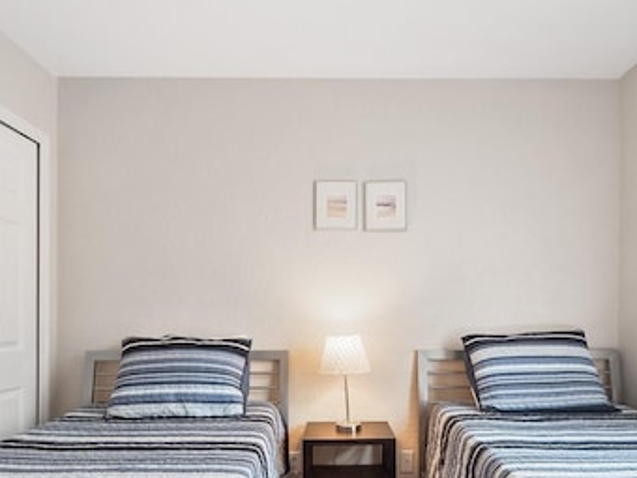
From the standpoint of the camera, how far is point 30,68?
327 cm

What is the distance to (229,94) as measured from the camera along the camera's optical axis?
3.50 metres

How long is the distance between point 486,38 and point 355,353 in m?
1.56

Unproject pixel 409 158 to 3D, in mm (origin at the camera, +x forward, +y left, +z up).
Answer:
(3427, -489, 419)

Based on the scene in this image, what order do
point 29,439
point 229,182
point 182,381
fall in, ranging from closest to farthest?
point 29,439, point 182,381, point 229,182

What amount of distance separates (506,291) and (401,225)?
66 centimetres

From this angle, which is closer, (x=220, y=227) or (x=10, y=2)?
(x=10, y=2)

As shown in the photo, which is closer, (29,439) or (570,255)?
(29,439)

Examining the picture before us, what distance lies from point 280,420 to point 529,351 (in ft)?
4.14

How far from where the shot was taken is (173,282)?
11.2 ft

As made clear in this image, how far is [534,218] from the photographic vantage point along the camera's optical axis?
11.1 feet

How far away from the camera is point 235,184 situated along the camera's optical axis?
3.45 m

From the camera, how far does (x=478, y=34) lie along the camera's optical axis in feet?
9.52

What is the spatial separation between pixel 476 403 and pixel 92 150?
7.79 ft

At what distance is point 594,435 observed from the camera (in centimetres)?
230

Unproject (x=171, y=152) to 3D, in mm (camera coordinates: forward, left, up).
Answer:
(3481, 765, 440)

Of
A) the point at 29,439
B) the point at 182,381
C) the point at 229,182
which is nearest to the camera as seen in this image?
the point at 29,439

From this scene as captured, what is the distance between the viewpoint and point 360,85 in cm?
346

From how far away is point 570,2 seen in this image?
2.62 metres

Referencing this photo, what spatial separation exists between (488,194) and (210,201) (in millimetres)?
1471

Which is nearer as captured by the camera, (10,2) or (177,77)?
(10,2)

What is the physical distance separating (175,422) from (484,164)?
2037mm

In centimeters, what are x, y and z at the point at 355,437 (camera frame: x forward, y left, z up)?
(288, -17, -93)
